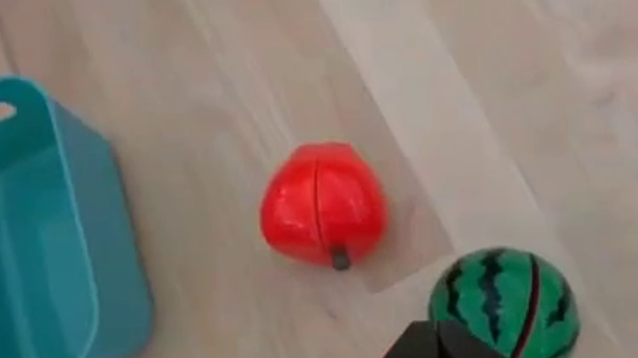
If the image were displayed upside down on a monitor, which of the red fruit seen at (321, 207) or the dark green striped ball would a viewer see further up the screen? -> the dark green striped ball
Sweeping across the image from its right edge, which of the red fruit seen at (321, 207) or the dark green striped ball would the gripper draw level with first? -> the dark green striped ball
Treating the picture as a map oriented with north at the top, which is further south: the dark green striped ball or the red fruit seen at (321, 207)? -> the dark green striped ball
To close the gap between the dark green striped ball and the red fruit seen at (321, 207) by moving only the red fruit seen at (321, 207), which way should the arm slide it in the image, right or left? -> right
